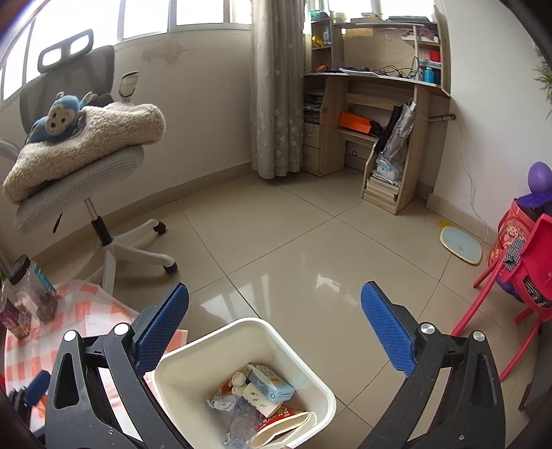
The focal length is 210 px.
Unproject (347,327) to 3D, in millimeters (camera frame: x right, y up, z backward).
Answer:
(219, -310, -572)

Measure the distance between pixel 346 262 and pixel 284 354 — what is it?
565 mm

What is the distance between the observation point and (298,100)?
1.13 meters

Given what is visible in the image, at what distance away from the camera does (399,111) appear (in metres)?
0.76

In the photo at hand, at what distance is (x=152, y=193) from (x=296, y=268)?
984 mm

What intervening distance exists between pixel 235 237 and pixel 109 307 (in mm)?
631

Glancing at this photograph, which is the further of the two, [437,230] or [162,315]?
[437,230]

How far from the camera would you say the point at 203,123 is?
1.14m

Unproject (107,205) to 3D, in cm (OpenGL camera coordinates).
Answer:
(-101.6, 12.5, -98.2)

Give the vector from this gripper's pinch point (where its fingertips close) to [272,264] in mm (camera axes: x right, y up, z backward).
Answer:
(-14, -108, -673)

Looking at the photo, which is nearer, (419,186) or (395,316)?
(395,316)

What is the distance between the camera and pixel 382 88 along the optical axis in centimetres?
101.5

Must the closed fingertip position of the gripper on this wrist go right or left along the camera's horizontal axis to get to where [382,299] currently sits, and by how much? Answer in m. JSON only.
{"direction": "right", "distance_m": 0.048}

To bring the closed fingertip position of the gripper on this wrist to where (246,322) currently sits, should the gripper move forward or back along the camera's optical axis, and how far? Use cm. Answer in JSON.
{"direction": "forward", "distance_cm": 19.8}

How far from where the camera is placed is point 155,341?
6.9 centimetres

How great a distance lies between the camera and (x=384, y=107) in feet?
3.41

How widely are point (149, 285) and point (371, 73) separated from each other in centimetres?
135.3

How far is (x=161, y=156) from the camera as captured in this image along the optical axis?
3.566 ft

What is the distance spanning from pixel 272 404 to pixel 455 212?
4.222ft

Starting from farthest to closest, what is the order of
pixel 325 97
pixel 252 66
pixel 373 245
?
pixel 325 97, pixel 252 66, pixel 373 245

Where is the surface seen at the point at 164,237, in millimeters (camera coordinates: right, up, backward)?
(-552, -56, -951)

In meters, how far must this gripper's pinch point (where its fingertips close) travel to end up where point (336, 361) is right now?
0.52

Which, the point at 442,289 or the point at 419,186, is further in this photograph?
the point at 419,186

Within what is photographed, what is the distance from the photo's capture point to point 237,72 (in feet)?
3.56

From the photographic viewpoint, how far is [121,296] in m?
0.65

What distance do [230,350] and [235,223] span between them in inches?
28.93

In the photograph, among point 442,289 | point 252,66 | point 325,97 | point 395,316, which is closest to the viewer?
point 395,316
